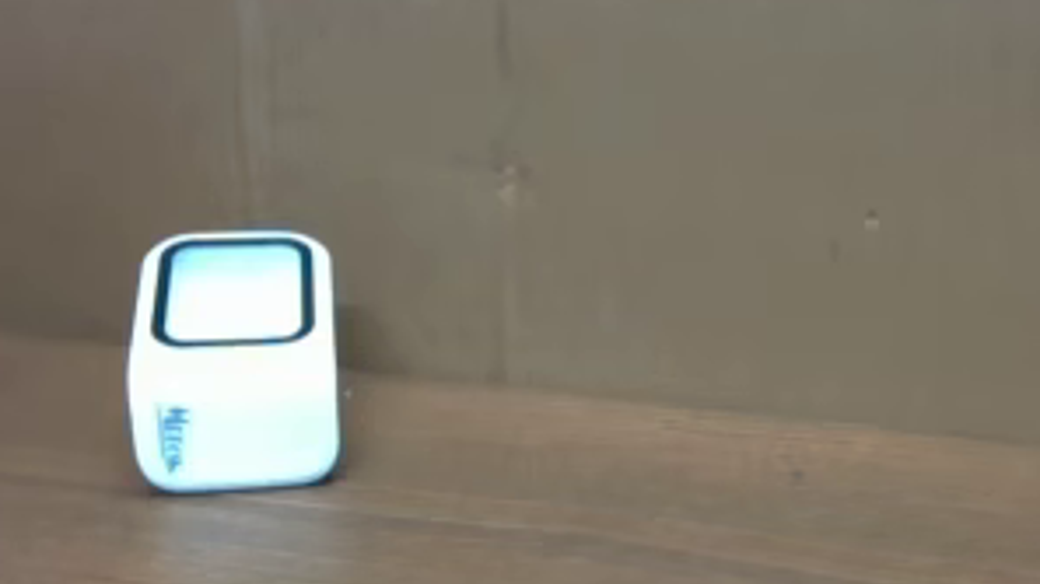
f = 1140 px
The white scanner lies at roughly fifty-one centimetres from the camera.
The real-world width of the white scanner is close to nine centimetres.
